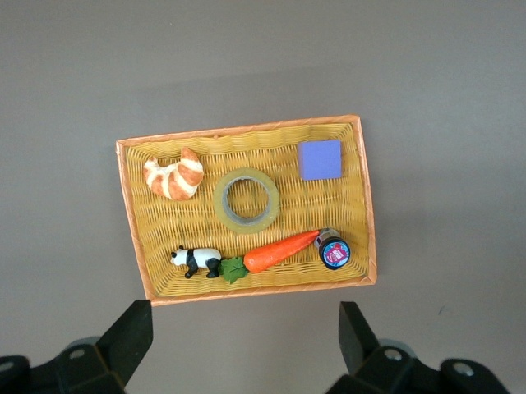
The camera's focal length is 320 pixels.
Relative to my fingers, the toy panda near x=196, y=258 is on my left.
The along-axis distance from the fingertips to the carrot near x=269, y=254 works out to thirty-nine centimetres.
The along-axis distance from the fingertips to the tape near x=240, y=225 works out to thirty-seven centimetres.
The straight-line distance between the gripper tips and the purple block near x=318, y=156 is thirty-eight centimetres.
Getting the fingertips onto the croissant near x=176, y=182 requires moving fourteen centimetres to the left, six centimetres up and thirty-seven centimetres forward.
